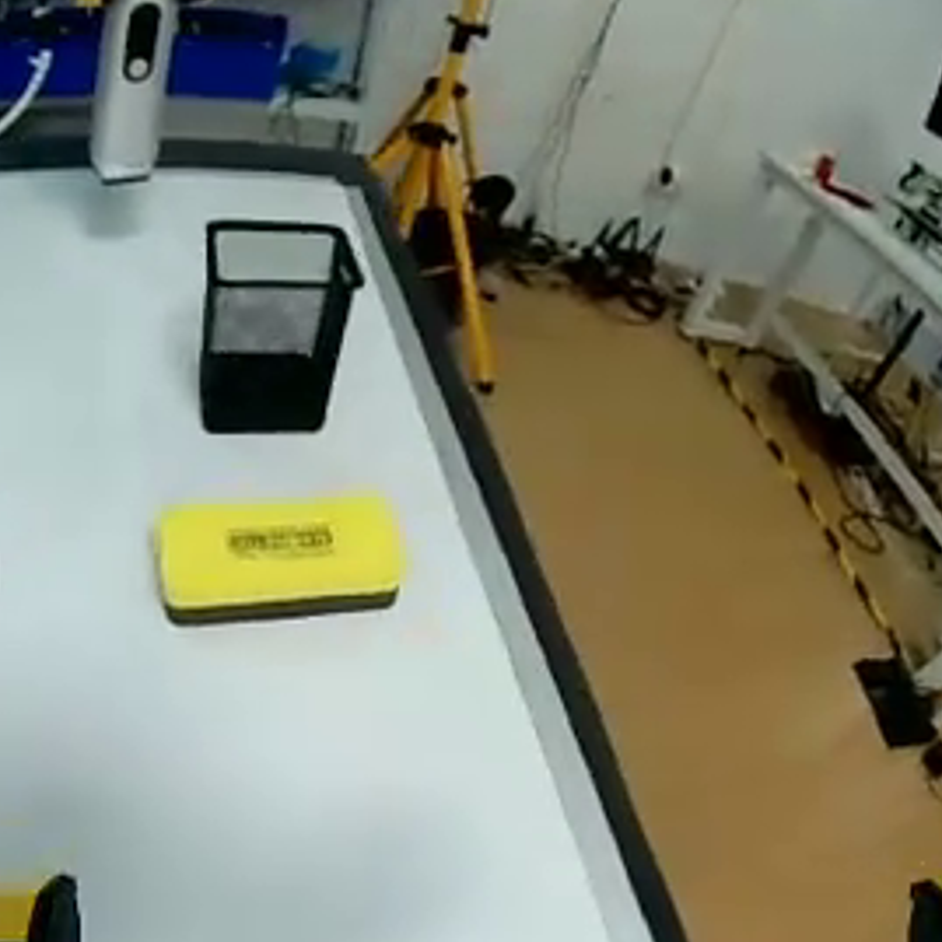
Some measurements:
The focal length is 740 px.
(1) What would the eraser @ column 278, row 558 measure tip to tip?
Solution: 10.9 centimeters
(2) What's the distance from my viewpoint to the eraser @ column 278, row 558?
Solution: 31.0 centimeters
